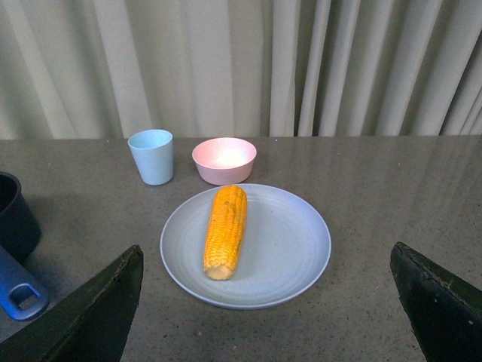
Relative to the jaws, the side-to-side position of the corn is 2.9 cm left.
Measured along the approach axis, the fingertips are short of the corn by 21.9 cm.
The distance separating the plate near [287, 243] from the fingertips is 32.7 cm.
The side offset from the fingertips to the cup near [146, 154] works out to 16.9 cm left.
The forward distance from the fingertips along the gripper's pointing direction to the cup near [146, 154] is 38.5 cm.
